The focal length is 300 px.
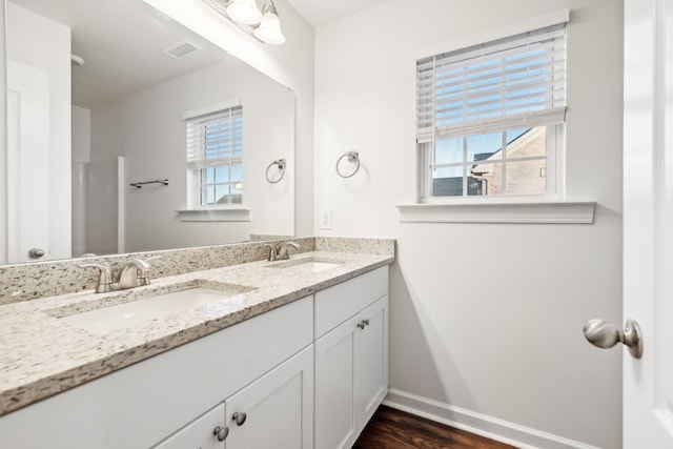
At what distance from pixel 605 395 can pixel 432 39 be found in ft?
6.24

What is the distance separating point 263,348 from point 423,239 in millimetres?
1101

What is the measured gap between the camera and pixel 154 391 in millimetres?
584

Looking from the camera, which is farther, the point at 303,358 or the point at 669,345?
the point at 303,358

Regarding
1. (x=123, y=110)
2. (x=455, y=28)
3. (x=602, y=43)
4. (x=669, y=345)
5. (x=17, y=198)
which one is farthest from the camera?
(x=455, y=28)

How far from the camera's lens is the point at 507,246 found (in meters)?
1.47

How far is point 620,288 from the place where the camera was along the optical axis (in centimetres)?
127

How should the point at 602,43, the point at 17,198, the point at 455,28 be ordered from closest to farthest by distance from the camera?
the point at 17,198 → the point at 602,43 → the point at 455,28

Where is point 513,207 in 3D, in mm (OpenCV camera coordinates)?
(843, -80, 1426)

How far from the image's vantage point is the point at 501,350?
4.92ft

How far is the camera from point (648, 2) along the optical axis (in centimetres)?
48

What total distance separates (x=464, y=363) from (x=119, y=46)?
6.71ft

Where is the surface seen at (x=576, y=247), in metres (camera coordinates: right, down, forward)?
(1.07, 0.10, 1.34)

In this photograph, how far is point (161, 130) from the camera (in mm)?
1193

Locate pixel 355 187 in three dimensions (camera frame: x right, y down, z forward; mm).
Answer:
(121, -229, 1862)

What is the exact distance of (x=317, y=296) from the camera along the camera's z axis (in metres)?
1.08

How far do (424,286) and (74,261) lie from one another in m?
1.51

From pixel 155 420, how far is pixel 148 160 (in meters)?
0.93

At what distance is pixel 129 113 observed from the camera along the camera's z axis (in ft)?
3.56

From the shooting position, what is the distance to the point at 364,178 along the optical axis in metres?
1.83

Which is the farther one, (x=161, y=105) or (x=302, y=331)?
(x=161, y=105)

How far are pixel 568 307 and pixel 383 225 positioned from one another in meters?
0.96

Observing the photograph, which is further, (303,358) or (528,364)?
(528,364)
